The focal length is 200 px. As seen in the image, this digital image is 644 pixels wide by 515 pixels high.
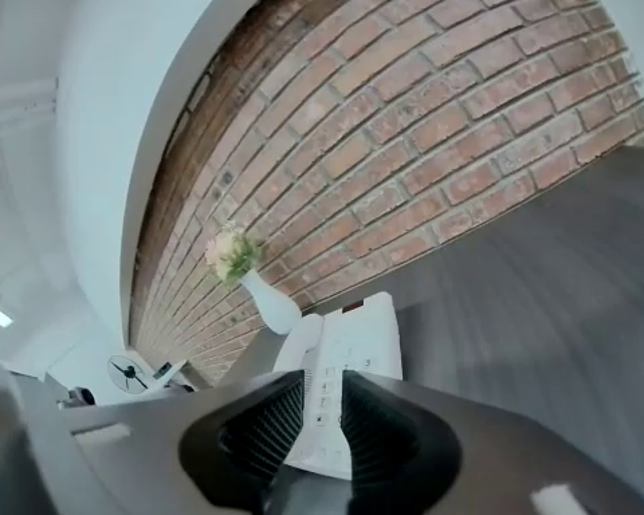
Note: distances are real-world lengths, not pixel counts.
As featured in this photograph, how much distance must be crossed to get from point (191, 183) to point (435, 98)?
69.0 centimetres

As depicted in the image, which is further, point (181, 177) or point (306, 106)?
point (181, 177)

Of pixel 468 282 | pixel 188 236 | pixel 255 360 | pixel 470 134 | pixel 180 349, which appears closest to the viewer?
pixel 468 282

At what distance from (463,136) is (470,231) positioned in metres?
0.19

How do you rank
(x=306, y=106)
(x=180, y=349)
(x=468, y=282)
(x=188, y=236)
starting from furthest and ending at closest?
1. (x=180, y=349)
2. (x=188, y=236)
3. (x=306, y=106)
4. (x=468, y=282)

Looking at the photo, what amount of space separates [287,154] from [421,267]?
38.7cm

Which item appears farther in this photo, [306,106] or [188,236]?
[188,236]

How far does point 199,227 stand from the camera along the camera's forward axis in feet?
2.13

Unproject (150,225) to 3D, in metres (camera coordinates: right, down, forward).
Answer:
(-0.772, -0.157, 0.764)

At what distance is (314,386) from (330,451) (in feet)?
0.26

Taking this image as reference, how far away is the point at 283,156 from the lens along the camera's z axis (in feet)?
1.48

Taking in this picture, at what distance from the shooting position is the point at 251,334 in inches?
32.31

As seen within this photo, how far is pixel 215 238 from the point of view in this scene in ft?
1.59

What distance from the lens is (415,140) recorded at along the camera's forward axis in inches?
13.67

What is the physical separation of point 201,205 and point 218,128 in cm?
25.0

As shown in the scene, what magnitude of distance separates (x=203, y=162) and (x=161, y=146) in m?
0.15

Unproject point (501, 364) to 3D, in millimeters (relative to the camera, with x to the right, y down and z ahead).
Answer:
(172, 98, 139)

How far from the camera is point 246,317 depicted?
0.78m

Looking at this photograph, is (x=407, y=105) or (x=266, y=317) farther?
(x=266, y=317)

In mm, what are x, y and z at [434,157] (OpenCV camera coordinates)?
(215, -198, 347)

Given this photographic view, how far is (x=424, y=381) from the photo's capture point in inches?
7.24

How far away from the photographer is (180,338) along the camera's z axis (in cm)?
123.0

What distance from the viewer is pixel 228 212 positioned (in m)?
0.58
